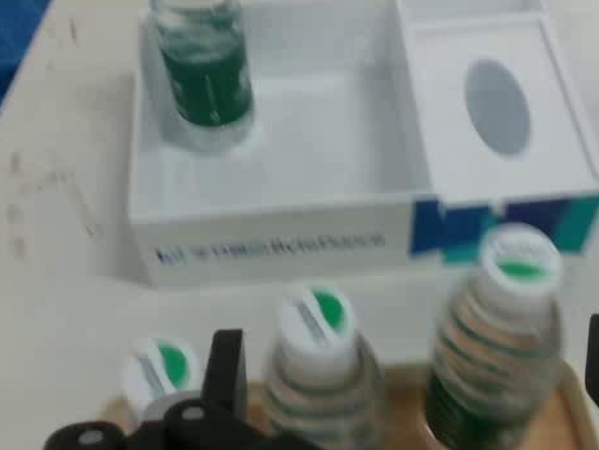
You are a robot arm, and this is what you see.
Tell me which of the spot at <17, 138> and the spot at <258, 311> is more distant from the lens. The spot at <17, 138>
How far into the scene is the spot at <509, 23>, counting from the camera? About 56.6 centimetres
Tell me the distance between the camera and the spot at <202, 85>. About 54.4 centimetres
